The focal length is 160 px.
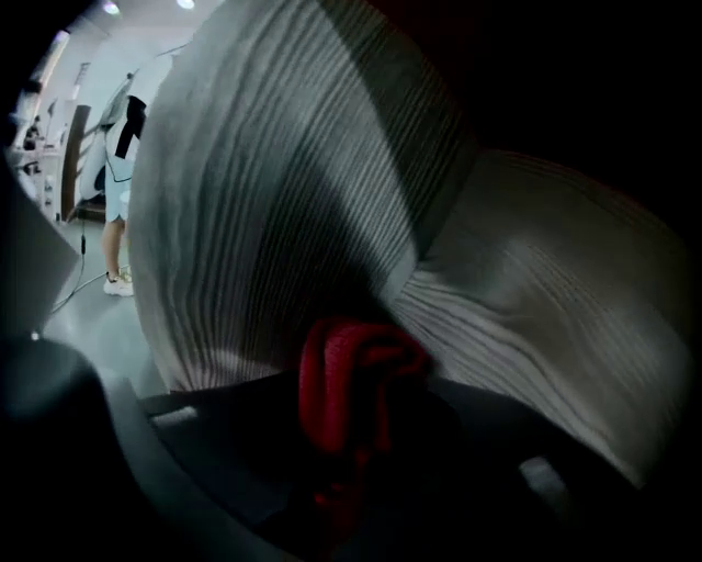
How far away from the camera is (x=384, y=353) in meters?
0.09

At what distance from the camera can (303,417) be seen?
61 millimetres

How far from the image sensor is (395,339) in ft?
0.33

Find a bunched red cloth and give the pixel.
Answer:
(358, 373)
